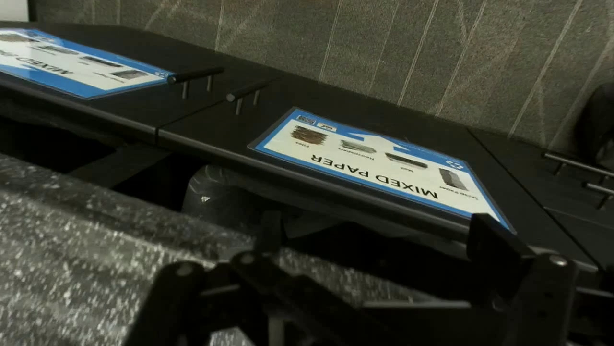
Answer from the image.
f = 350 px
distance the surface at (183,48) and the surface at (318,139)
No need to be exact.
58 centimetres
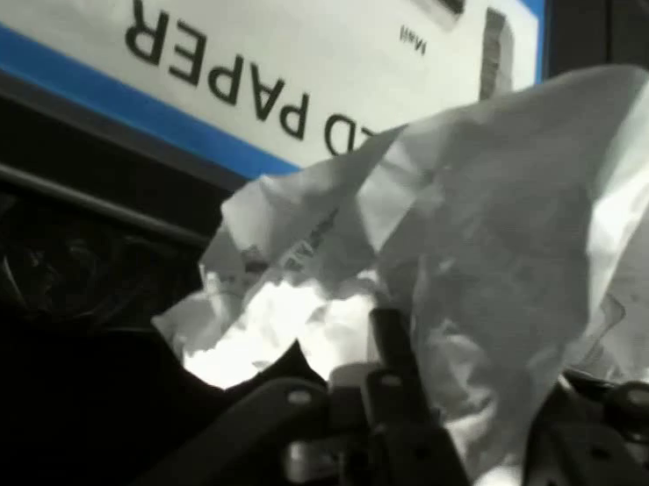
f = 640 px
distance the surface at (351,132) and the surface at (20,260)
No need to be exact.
38 centimetres
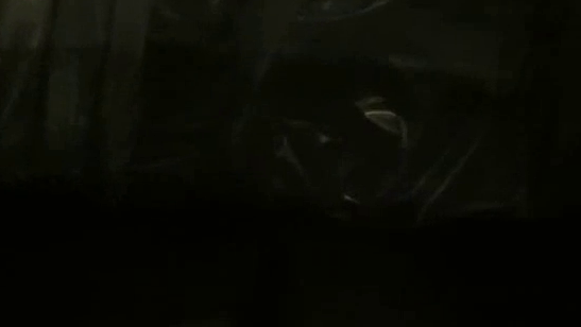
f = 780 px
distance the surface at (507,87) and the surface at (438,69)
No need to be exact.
4 centimetres
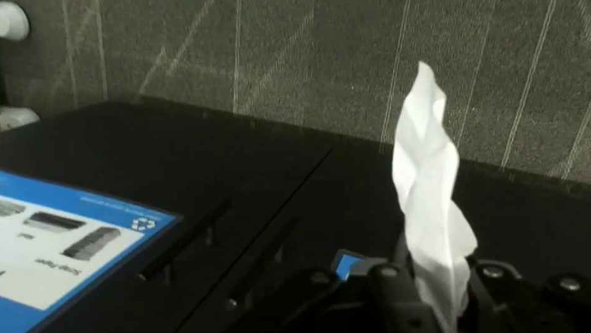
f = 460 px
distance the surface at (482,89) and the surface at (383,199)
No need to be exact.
32 centimetres
